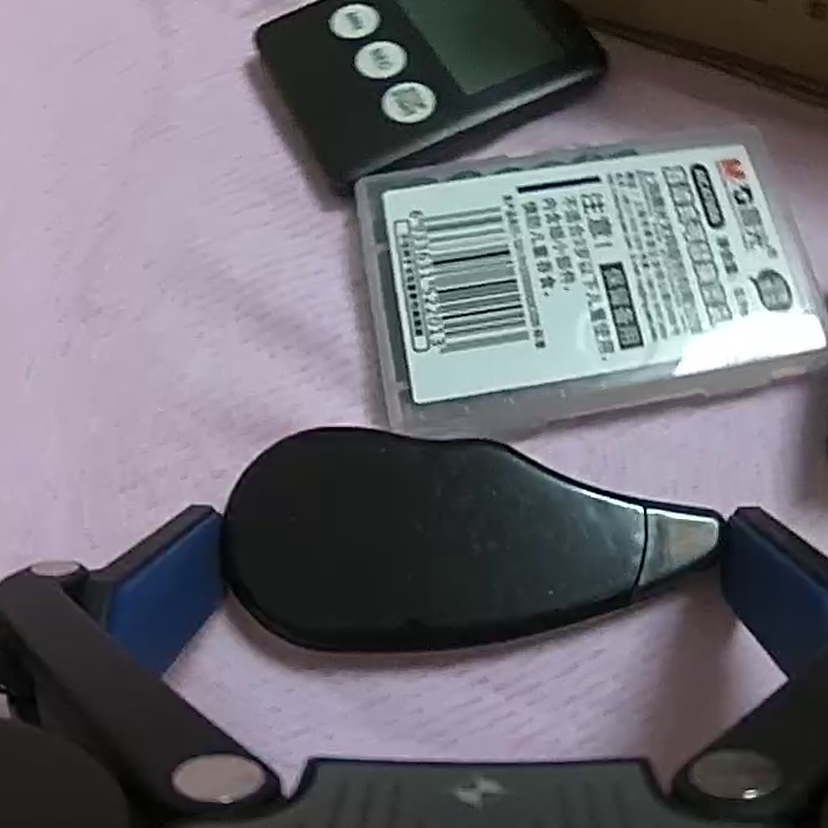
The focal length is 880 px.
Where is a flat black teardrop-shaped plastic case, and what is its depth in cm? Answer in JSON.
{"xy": [453, 549], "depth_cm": 14.6}
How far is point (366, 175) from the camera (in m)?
0.182
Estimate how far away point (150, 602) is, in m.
0.117
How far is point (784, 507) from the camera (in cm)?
16.1
